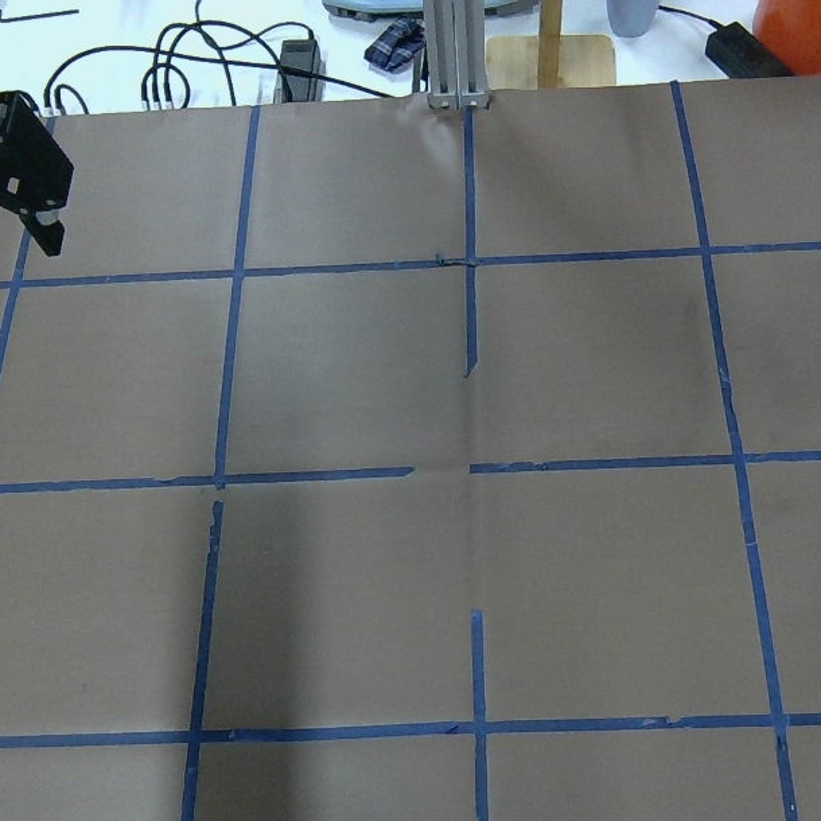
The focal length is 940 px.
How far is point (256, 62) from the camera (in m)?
1.216
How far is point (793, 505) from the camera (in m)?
0.856
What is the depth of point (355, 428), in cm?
90.7
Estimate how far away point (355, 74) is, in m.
1.215
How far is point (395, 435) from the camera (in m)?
0.905
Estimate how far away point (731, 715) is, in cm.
77.7
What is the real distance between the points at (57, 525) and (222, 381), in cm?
20.8
